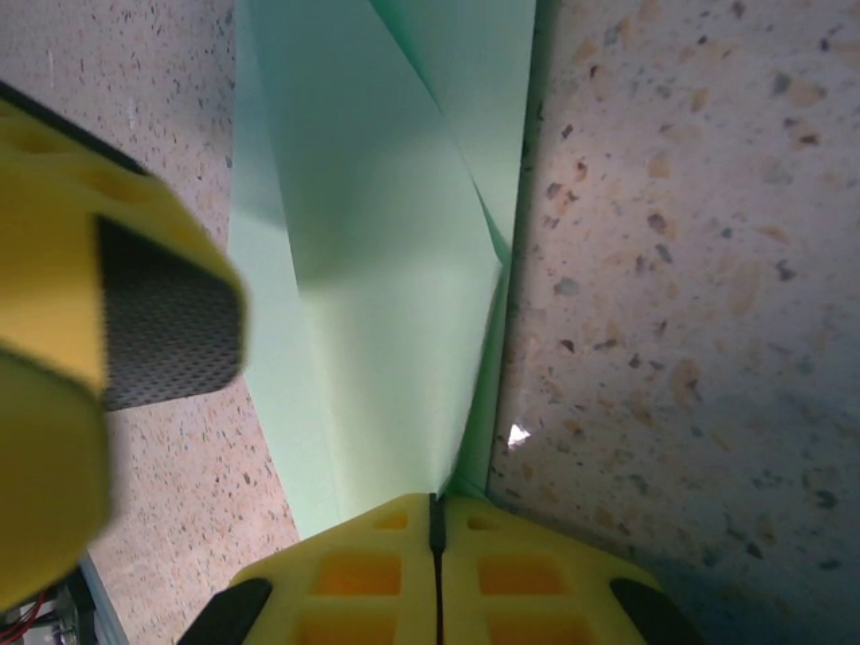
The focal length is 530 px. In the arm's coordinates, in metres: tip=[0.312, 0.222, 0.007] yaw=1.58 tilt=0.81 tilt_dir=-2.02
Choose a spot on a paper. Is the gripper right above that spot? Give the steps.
Paper: pixel (386, 113)
Where the gripper would land: (453, 515)
Error right in the image ≈ -0.012 m
Error up in the image ≈ 0.072 m
Image right, in the arm's axes = (cos(yaw), sin(yaw)) = (cos(1.58), sin(1.58)) = (-0.009, 1.000)
Image up, in the arm's axes = (-sin(yaw), cos(yaw)) = (-1.000, -0.009)
Move = error right · image right + error up · image up = -0.012 · (-0.009, 1.000) + 0.072 · (-1.000, -0.009) = (-0.072, -0.013) m
New position = tip + move = (0.312, 0.222) + (-0.072, -0.013) = (0.240, 0.209) m
Distance to move = √((-0.072)² + (-0.013)²) = 0.073 m
Lined up (within 0.02 m)? 0.073 ≥ 0.02, so no
